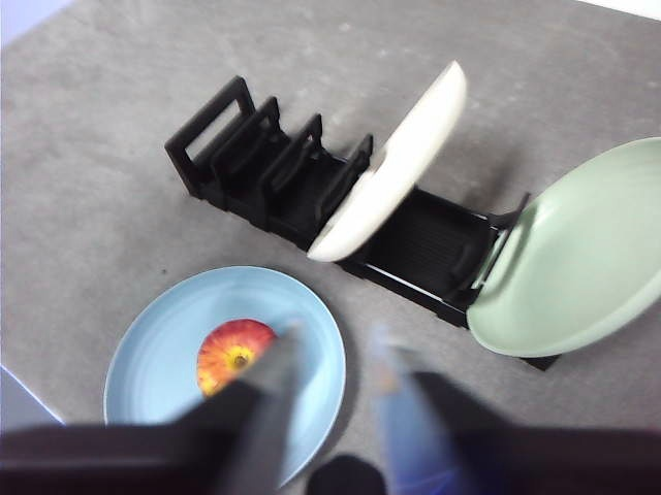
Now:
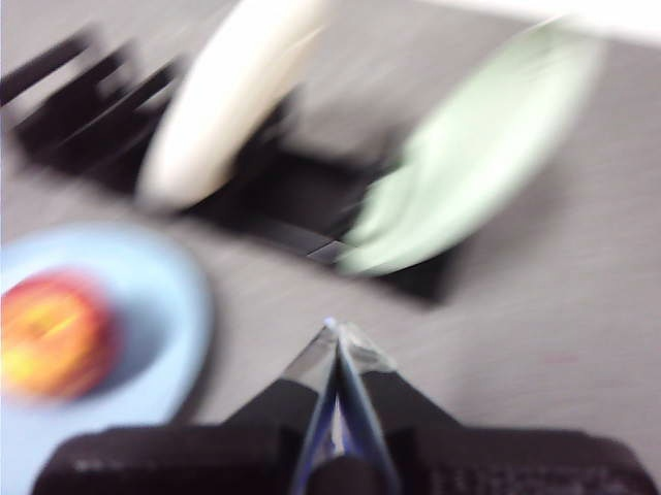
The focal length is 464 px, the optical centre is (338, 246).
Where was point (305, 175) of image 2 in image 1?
[428, 219]
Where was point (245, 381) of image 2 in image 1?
[372, 413]
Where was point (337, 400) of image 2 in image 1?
on the gripper
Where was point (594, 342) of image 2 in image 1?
out of view
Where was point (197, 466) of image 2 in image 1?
on the gripper
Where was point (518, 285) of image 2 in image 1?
[621, 356]
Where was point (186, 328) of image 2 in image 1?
[327, 363]
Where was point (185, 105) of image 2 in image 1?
[350, 215]
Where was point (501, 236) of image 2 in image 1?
hidden
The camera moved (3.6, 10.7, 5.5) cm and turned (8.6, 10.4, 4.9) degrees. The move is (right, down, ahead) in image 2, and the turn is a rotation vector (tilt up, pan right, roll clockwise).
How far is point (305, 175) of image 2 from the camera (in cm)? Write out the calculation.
In image 1: (428, 219)
Lens distortion: small
Corrected for the turn = (428, 219) rotated by (-8.6, -10.4, -4.9) degrees = (343, 285)
Parallax in y = 285 - 175 = 110 px
Pixels from centre = 285 - 246 = 39 px
Depth = (focal length × move down - pixels from centre × move ahead) / parallax = (464 × 10.7 - 39 × 5.5) / 110 = (4964.8 - 214.5) / 110 = 4750.3 / 110 = 43.2 cm
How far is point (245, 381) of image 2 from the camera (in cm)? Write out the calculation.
In image 1: (372, 413)
Lens distortion: small
Corrected for the turn = (372, 413) rotated by (-8.6, -10.4, -4.9) degrees = (305, 497)
Parallax in y = 497 - 381 = 116 px
Pixels from centre = 497 - 246 = 251 px
Depth = (focal length × move down - pixels from centre × move ahead) / parallax = (464 × 10.7 - 251 × 5.5) / 116 = (4964.8 - 1380.5) / 116 = 3584.3 / 116 = 30.9 cm
